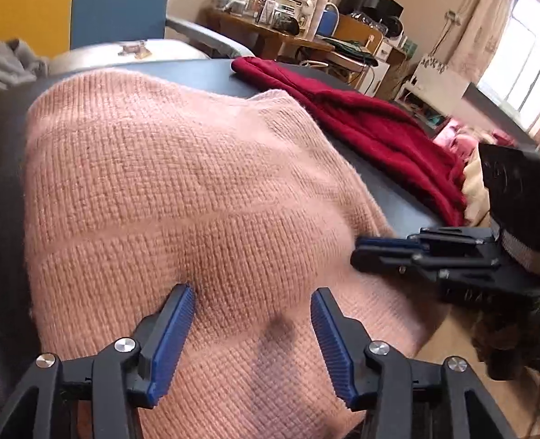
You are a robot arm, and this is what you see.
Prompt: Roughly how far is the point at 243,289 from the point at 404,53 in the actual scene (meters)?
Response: Estimated: 2.817 meters.

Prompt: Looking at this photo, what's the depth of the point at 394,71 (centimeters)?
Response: Its depth is about 223.6 centimeters.

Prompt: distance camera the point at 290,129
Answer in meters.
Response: Close to 0.224 meters.

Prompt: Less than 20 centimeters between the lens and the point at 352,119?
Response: no

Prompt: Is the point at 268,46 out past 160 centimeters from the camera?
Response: no

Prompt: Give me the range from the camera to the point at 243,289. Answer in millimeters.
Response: Depth: 130 millimeters.

